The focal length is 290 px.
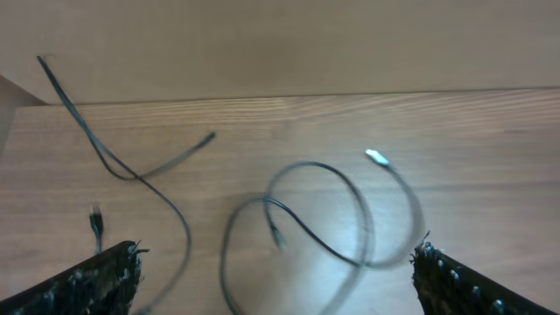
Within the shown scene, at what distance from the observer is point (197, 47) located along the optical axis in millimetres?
378

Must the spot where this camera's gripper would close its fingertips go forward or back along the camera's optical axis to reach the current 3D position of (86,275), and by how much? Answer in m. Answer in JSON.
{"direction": "back", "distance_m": 0.026}

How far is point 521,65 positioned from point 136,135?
0.61 m

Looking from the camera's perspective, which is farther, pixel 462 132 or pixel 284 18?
pixel 462 132

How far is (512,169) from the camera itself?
17.00 inches

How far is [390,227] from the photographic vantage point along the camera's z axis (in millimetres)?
415

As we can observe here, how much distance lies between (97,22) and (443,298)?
42.0 cm

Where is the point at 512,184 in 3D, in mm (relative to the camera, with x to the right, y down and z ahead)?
(350, 39, 426)

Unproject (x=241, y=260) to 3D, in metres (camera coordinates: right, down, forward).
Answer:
(-0.058, 0.148, 0.411)

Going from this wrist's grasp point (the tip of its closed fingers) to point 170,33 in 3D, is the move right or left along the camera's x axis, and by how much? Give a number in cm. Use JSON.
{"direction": "left", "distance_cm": 13.8}

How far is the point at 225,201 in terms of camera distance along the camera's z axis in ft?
1.44

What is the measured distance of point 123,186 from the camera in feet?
1.48

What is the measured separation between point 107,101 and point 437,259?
1.849 feet

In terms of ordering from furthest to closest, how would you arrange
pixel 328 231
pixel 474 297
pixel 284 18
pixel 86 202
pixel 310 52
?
pixel 86 202 > pixel 328 231 > pixel 310 52 > pixel 284 18 > pixel 474 297

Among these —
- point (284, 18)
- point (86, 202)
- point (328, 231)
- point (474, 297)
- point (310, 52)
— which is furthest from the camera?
point (86, 202)

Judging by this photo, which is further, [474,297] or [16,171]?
[16,171]

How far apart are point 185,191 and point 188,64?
0.628ft

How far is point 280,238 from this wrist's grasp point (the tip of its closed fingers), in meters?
0.33

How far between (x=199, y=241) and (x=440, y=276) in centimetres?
39.0

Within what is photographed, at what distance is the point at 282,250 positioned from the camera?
412mm

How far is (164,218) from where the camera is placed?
43.4 centimetres

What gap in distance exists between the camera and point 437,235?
1.340 feet

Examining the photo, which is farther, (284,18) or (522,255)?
(522,255)

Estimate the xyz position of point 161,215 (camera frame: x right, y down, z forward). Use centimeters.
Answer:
(-18.3, 8.8, 43.5)

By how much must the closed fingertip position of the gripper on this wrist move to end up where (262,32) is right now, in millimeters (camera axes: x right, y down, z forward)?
(-21, -191, 260)

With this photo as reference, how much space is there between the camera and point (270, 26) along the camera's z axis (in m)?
0.34

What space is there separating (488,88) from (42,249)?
29.83 inches
